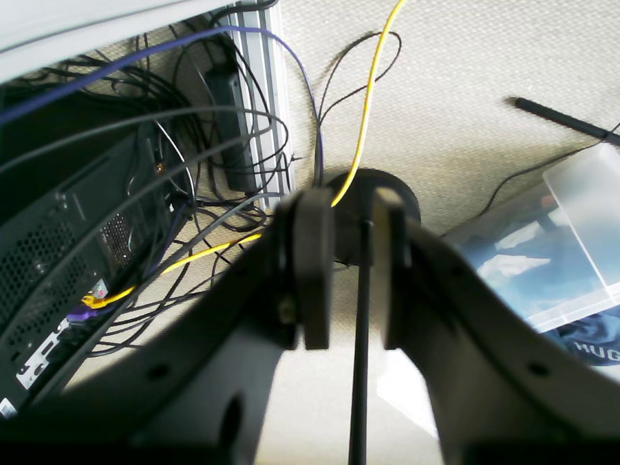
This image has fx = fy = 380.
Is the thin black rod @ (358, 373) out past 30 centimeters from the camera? yes
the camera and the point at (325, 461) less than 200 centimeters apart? yes
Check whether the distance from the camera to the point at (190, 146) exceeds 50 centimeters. yes
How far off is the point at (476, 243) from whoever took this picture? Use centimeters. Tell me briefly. Approximately 71.9 centimeters.
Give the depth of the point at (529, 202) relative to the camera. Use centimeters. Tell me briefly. Approximately 66.2 centimeters.
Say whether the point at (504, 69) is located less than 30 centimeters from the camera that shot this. no
